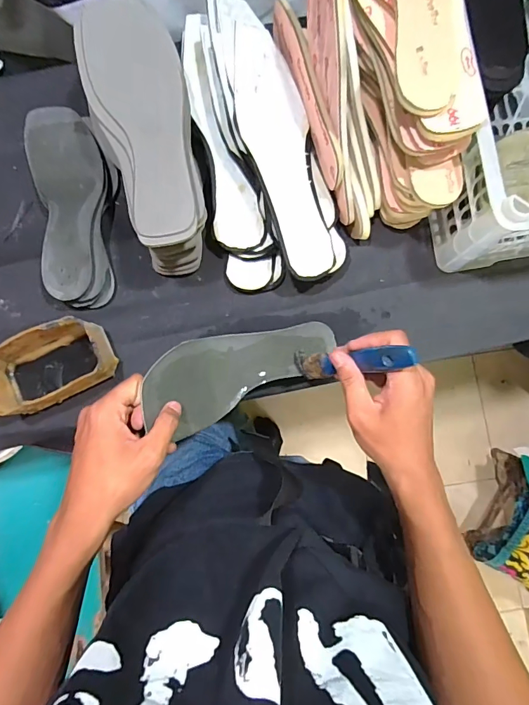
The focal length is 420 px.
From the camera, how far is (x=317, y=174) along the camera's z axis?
478 millimetres

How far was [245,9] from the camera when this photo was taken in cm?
47.1

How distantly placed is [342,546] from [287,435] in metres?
0.948

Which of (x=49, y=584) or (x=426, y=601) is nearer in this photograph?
(x=49, y=584)

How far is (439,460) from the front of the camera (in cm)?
131.8

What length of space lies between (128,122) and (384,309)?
0.345 m

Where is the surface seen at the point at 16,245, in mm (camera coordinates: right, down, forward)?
(-319, -137, 537)

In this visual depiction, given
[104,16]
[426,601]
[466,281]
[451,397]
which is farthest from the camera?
[451,397]

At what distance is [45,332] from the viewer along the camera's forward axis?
468mm

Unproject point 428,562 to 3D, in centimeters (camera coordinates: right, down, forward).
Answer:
(13.9, 17.8, 35.4)

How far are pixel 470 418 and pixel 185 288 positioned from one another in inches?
45.29

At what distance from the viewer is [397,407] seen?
13.81 inches

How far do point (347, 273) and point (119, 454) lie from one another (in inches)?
13.17

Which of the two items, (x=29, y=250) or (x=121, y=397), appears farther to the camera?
(x=29, y=250)

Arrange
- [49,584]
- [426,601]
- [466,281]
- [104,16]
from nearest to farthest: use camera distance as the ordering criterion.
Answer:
[49,584] < [426,601] < [104,16] < [466,281]

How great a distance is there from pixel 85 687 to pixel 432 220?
54.3 centimetres

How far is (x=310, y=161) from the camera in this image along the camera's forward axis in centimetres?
47.3

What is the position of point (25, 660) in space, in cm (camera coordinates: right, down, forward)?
(-17.3, 22.2, 30.1)

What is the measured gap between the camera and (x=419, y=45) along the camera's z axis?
355 millimetres

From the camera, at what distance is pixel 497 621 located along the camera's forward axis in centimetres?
34.7

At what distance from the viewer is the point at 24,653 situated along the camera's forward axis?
0.302m

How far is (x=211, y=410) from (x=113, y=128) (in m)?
0.304

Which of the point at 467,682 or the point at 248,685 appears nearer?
the point at 248,685
